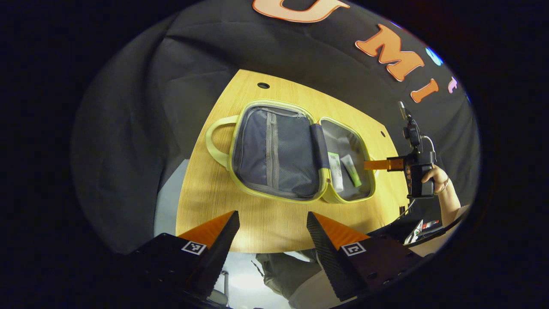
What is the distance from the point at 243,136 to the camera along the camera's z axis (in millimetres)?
323

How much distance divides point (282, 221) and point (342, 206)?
8.11 inches

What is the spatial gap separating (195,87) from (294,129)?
0.57m

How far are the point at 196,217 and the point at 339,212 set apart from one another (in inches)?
14.94

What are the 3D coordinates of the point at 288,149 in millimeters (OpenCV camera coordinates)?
(37, -22, 352)

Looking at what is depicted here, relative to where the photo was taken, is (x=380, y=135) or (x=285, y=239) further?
(x=380, y=135)

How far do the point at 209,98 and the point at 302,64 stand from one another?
0.53m

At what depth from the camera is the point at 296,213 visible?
30.7 centimetres

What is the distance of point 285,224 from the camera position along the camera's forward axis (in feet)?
0.93

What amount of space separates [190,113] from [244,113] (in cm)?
53.2

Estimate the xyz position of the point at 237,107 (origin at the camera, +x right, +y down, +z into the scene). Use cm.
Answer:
(-12.0, -18.9, 42.0)

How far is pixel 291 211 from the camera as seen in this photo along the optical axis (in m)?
0.30

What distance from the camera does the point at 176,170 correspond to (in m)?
0.93

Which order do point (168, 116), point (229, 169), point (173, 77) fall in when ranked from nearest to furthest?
point (229, 169) < point (173, 77) < point (168, 116)

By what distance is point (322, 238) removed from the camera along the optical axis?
0.09 metres

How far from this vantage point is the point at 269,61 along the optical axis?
1.621 feet

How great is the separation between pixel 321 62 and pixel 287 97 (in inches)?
10.48

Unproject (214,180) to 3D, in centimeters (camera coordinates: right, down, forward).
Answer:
(-13.2, 5.8, 28.1)

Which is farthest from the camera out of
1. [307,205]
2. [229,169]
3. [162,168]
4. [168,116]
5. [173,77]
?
[162,168]

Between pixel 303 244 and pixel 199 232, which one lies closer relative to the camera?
pixel 199 232

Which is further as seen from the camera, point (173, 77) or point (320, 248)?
point (173, 77)

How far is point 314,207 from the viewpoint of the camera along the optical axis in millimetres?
332

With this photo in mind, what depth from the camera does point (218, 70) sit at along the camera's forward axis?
0.52m
